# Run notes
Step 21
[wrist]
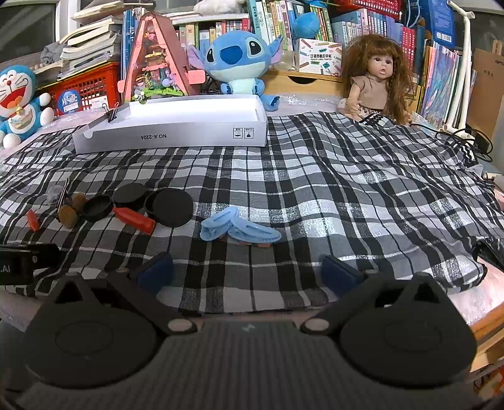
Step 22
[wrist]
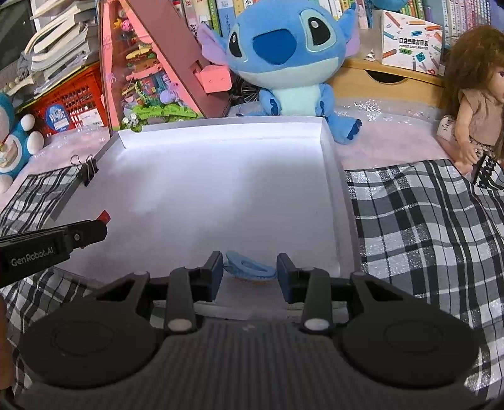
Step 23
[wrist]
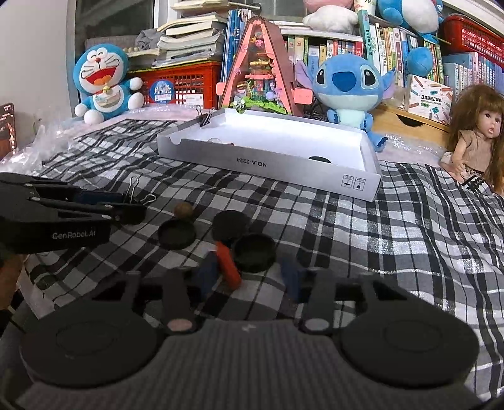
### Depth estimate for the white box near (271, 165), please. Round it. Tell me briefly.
Looks like 27 cm.

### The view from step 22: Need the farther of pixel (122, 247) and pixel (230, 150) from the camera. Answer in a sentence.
Pixel (230, 150) is deeper.

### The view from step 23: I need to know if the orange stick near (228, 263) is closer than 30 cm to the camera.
Yes

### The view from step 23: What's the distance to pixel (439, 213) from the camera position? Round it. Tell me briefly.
23 cm.

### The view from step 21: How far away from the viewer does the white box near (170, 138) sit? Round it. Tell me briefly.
About 29 cm from the camera.

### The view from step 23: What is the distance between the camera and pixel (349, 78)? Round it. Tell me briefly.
Somewhere near 36 cm.

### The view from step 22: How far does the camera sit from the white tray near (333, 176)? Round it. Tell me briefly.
21 cm, roughly.

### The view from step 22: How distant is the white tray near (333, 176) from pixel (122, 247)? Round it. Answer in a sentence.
The distance is about 21 cm.

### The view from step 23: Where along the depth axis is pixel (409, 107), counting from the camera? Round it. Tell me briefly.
Approximately 43 cm.

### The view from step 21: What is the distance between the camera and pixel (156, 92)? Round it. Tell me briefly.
Approximately 46 cm.

